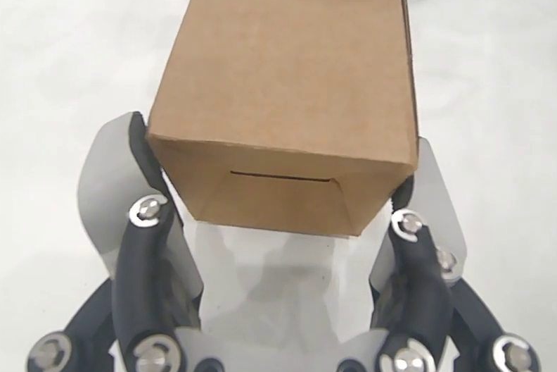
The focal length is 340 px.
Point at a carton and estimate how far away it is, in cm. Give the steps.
Position in the image: (287, 79)
Opposite edges: (176, 38), (415, 118)
Apparent size = √((415 − 176)² + (118 − 38)²) = 252 px
Physical size ≈ 8.4 cm
Distance from the camera = focal length × physical size ÷ apparent size = 340 × 8.4 ÷ 252 = 11.3 cm
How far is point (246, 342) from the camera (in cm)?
14.0
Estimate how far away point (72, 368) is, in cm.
6.5
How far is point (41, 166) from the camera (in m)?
0.177
